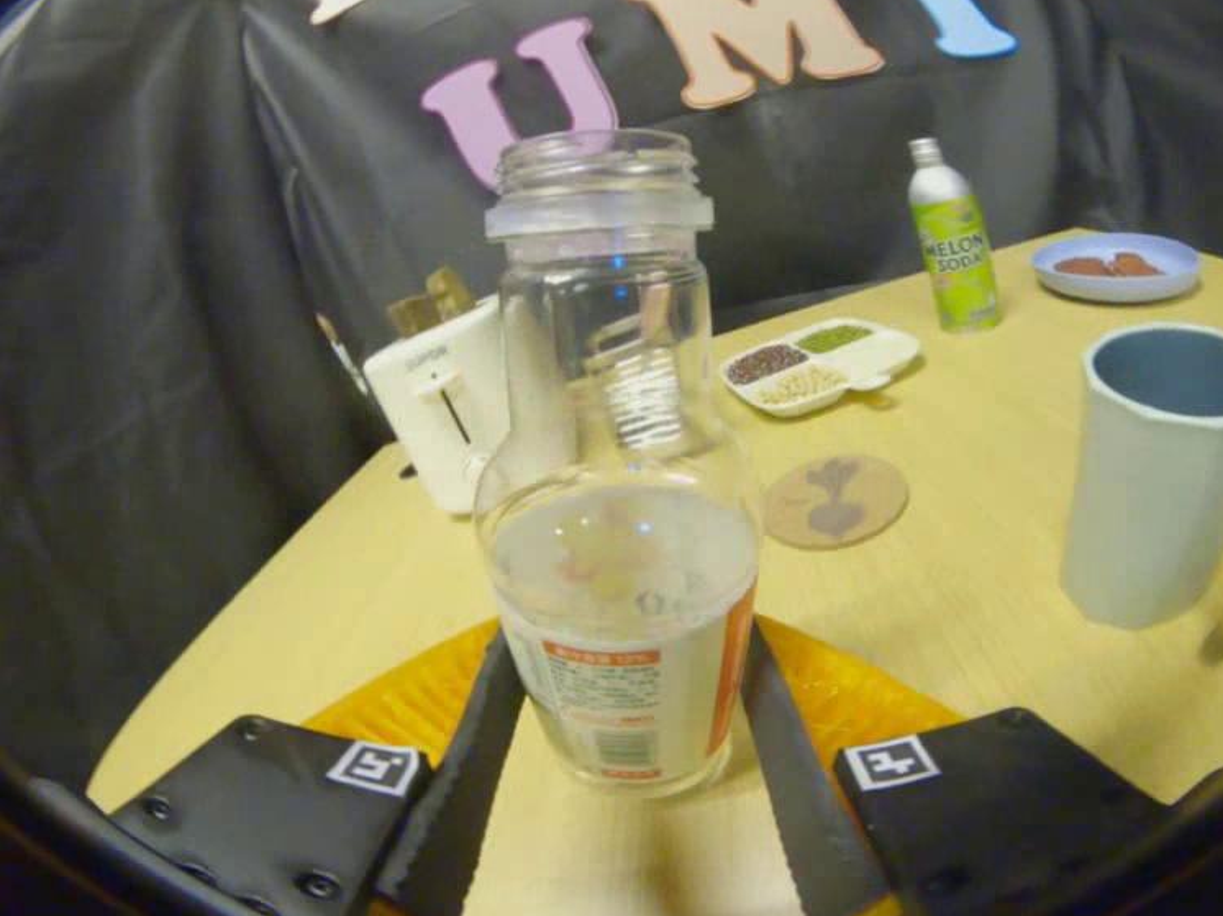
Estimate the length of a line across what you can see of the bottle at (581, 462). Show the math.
True size: about 5.1 cm
Edges: (489, 462), (748, 462)
Size in the image = 748 - 489 = 259 px
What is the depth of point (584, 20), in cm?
59.3
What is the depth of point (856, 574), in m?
0.222
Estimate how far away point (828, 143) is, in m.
0.649
